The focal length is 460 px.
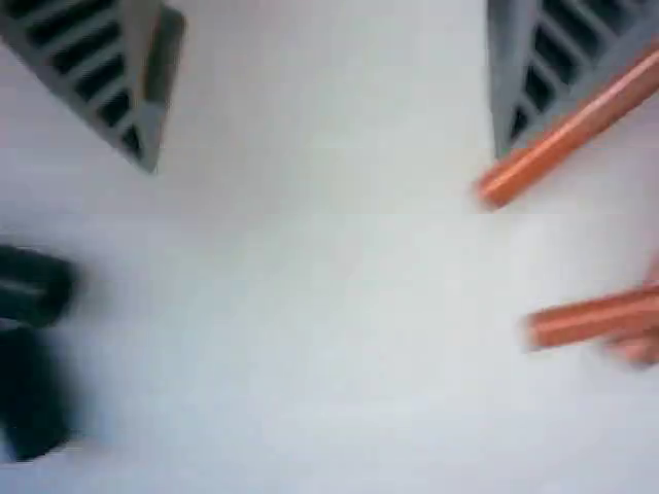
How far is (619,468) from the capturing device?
233mm

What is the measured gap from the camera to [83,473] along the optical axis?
197 mm

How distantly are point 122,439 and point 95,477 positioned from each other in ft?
0.056

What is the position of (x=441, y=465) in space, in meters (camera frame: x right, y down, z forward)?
(0.053, 0.103, 0.220)

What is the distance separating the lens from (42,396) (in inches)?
8.00

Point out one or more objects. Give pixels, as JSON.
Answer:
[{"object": "bolts", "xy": [577, 138]}]

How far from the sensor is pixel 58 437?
19.9 centimetres

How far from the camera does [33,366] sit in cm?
20.6

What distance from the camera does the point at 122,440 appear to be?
0.669 ft

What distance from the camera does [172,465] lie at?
0.667 ft

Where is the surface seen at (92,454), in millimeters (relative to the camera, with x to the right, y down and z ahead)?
(-102, 89, 200)

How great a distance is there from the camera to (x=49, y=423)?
0.657 ft
